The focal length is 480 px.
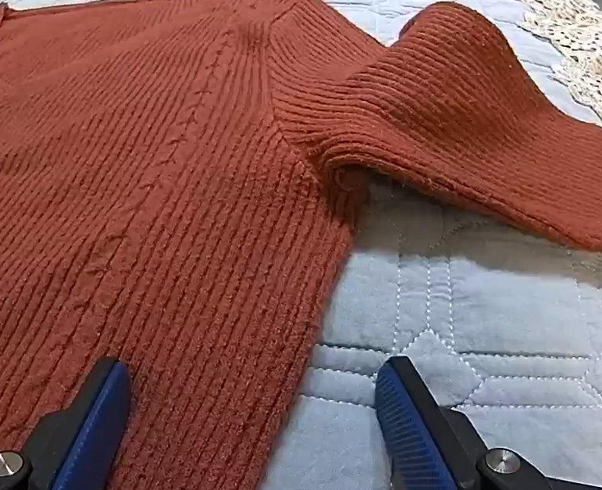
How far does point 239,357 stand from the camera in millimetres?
119

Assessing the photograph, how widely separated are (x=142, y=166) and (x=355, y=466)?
0.396ft

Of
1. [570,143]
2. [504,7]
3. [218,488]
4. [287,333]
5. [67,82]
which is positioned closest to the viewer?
[218,488]

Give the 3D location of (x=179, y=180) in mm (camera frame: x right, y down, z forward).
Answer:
(-41, -22, 158)

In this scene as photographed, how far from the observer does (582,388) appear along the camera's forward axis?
11.8 centimetres

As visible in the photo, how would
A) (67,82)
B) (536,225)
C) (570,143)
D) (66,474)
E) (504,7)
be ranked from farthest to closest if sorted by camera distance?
1. (504,7)
2. (67,82)
3. (570,143)
4. (536,225)
5. (66,474)

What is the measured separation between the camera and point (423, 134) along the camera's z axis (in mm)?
158

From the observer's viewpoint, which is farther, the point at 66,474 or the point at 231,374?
the point at 231,374

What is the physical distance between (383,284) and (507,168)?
6.8cm

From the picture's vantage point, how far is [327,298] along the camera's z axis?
132 mm

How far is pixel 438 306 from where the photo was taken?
0.136m

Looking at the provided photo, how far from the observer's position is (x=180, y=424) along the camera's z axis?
10.6 cm

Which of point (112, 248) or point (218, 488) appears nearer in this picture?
point (218, 488)

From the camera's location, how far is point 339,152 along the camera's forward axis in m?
0.149

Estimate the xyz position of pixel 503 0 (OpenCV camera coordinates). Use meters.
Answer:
(0.155, -0.179, 0.302)

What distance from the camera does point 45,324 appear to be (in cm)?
12.0

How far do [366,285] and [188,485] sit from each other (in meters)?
0.075

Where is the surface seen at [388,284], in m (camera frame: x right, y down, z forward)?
(0.026, 0.012, 0.141)

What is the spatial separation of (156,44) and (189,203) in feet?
0.421

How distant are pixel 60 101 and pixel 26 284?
0.109 meters

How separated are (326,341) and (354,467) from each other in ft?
0.117

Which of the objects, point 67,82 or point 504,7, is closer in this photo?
point 67,82

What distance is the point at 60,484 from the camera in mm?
66
